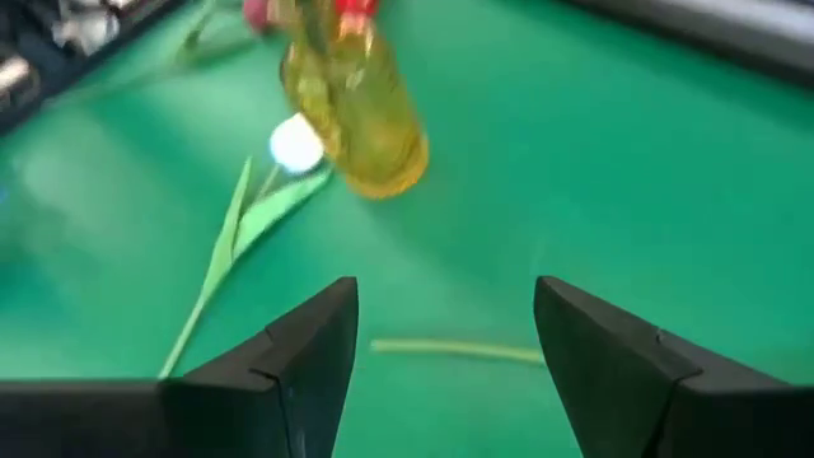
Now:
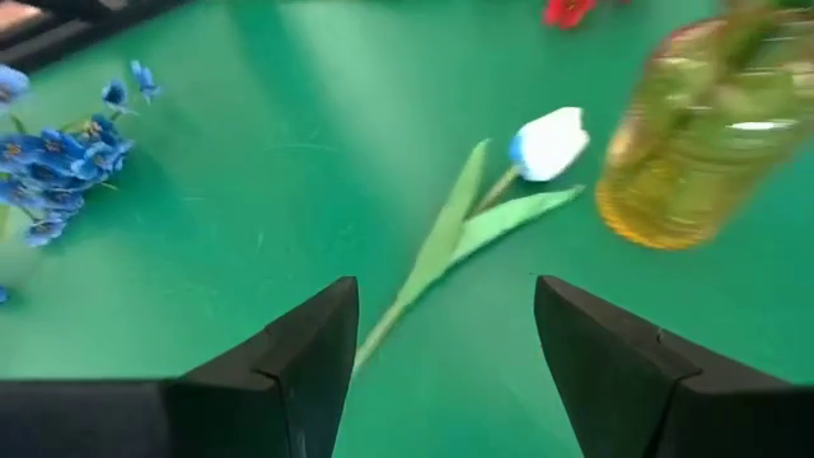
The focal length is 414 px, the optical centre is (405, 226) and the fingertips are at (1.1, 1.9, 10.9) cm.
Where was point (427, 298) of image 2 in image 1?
[227, 288]
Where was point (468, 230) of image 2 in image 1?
[243, 226]
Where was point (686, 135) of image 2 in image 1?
[341, 106]
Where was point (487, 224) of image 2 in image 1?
[259, 217]
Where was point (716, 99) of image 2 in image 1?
[330, 73]
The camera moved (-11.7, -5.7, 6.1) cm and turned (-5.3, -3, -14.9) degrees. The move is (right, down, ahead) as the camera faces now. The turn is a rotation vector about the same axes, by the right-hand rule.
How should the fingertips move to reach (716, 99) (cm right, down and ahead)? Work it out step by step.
Match in image 1: (330, 73)
Lens distortion: small
Without the rotation = (330, 73) rotated by (5.3, 3, 14.9) degrees = (398, 17)
Parallax in x = 398 − 716 = -318 px
Pixels from centre = 398 − 405 = -7 px
Depth = (focal length × move right − pixels from centre × move ahead) / parallax = (414 × (-11.7) − (-7) × 6.1) / (-318) = (-4843.8 − (-42.7)) / (-318) = -4801.1 / (-318) = 15.1 cm
Right of the camera ≈ 11.5 cm
Down from the camera ≈ -4.7 cm
From the fingertips = (right, down, depth) − fingertips = (11.5, -4.7, 15.1) − (1.1, 1.9, 10.9) = (10.4, -6.6, 4.2) cm
Is that point where the fingertips would close? no
